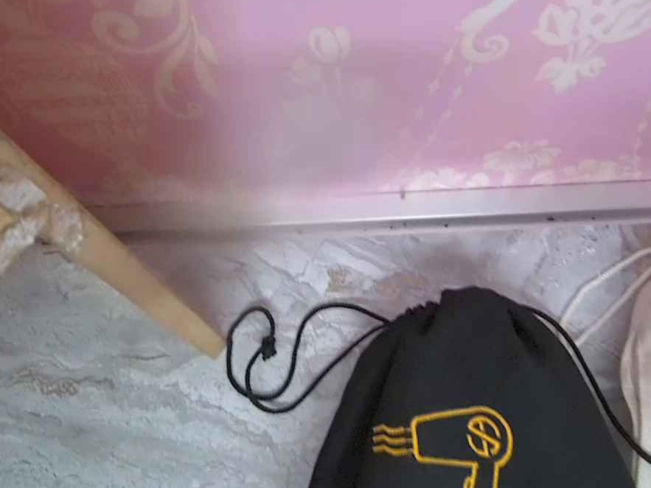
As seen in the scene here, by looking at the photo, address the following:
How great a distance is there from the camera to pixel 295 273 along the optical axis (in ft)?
1.179

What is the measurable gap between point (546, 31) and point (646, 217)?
0.606ft

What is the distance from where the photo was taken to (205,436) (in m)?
0.322

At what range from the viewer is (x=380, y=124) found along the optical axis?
1.045 feet

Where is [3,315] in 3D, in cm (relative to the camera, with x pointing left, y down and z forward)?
(23.5, 4.9, 36.2)

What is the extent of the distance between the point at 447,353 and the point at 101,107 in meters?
0.243

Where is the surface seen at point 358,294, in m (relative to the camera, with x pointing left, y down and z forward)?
(-0.023, 0.034, 0.351)

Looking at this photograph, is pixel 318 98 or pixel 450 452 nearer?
pixel 450 452

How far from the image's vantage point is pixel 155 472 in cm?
31.6

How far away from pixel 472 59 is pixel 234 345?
226 millimetres

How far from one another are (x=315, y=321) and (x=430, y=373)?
102mm

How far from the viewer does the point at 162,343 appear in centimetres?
34.7

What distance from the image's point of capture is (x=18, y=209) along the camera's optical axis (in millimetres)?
140

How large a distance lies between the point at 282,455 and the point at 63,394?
0.156 m

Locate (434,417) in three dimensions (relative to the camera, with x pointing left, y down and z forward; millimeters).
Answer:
(-56, 83, 254)

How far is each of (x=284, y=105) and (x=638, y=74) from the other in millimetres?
201

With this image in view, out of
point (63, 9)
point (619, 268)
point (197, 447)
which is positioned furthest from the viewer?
point (619, 268)

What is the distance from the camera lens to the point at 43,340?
0.353 metres

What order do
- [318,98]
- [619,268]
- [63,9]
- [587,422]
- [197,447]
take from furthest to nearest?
[619,268], [197,447], [318,98], [587,422], [63,9]

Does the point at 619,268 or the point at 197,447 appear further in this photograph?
the point at 619,268

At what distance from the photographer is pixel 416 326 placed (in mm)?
293

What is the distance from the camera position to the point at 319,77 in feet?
0.914

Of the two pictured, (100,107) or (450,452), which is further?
(100,107)
